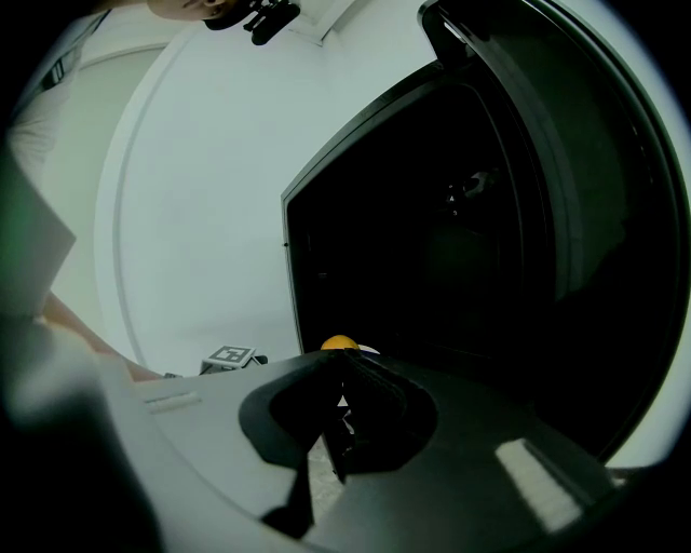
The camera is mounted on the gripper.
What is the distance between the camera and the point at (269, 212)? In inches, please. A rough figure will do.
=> about 21 in
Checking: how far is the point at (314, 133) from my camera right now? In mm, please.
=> about 598 mm
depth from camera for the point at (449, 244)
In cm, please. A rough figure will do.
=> about 33 cm
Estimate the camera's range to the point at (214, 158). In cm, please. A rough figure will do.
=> about 39 cm
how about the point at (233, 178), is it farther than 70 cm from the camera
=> no
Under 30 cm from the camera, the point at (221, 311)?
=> no
